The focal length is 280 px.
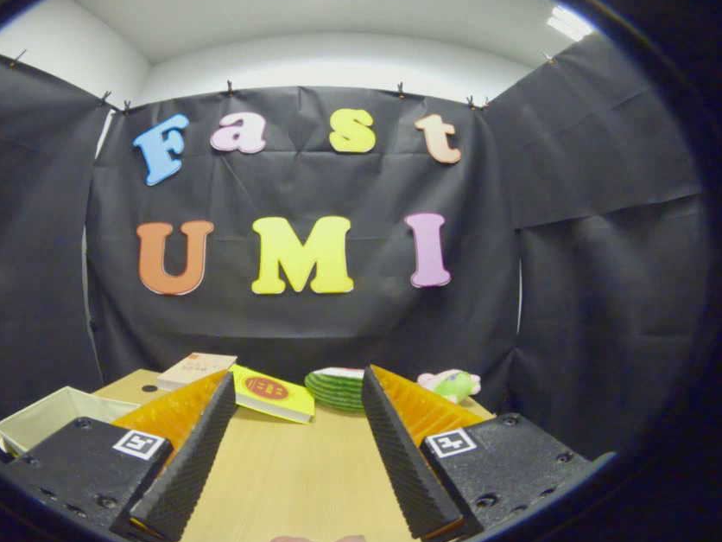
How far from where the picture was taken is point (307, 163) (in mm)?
1010

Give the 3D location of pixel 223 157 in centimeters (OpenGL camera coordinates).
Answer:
(-53.7, 53.3, -94.1)

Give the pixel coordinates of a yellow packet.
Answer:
[273, 393]

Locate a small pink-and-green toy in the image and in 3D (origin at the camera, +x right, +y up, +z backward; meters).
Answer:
(452, 384), at (0.272, -0.352, -0.680)

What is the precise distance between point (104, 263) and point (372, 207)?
1120 millimetres

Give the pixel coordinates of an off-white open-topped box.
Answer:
(51, 424)

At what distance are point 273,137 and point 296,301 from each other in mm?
769

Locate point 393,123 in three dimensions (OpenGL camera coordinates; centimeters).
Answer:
(18.4, 74.0, -107.3)

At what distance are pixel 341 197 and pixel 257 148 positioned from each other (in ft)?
1.376

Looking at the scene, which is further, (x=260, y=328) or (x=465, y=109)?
(x=465, y=109)

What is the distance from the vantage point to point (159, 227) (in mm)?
853

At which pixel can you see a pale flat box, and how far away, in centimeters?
(196, 370), 64.9 centimeters

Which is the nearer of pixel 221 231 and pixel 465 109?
pixel 221 231

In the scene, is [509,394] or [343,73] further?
[343,73]

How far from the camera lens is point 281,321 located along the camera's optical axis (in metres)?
0.930

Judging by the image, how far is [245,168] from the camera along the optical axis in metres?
0.955

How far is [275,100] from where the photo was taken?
994 millimetres

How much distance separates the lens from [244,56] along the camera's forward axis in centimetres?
106.1

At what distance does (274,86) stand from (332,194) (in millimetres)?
766

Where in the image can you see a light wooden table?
[288,481]

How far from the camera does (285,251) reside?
0.963 m

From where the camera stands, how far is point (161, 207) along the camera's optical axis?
86.5 centimetres
